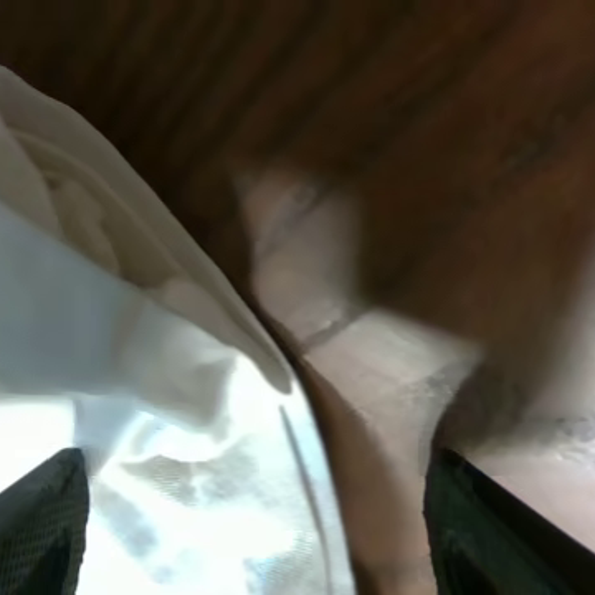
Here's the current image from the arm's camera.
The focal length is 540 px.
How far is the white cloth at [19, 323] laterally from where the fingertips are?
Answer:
Left: 3.5cm.
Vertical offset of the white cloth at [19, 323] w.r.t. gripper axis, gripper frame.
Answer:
Up: 3.4cm.
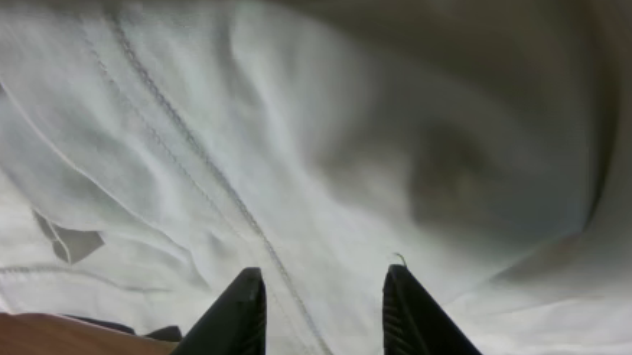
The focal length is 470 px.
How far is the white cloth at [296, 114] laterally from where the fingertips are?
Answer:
Left: 0.7cm.
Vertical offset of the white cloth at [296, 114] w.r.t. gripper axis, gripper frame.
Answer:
Up: 2.4cm.
